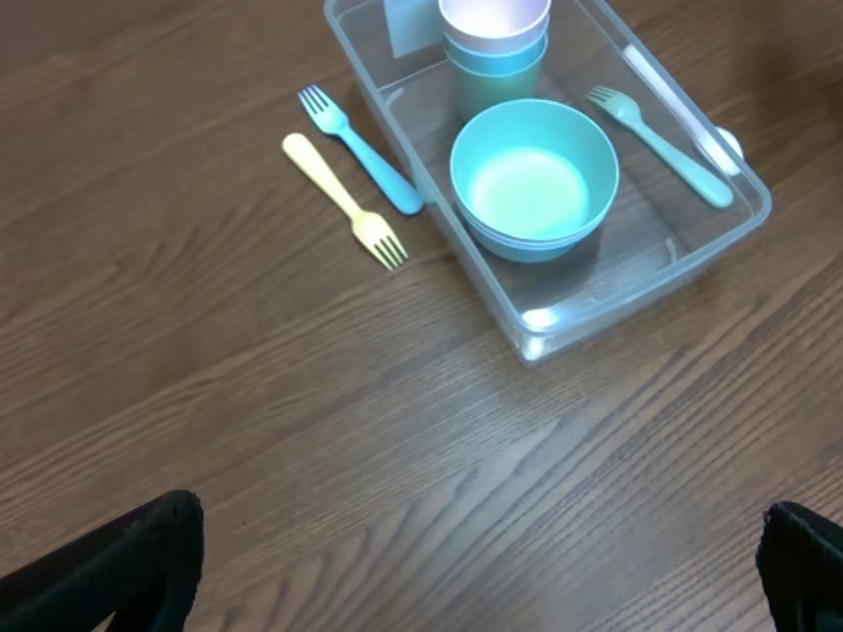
In the photo, the blue bowl at pixel (534,158) is found to the right of the gripper.
For the tool tip to get to the pink cup, move it 0.8 centimetres right, 8.0 centimetres up and 35.7 centimetres forward.
The approach-axis offset between the TCP and the blue bowl at pixel (534,158) is 39.7 centimetres.
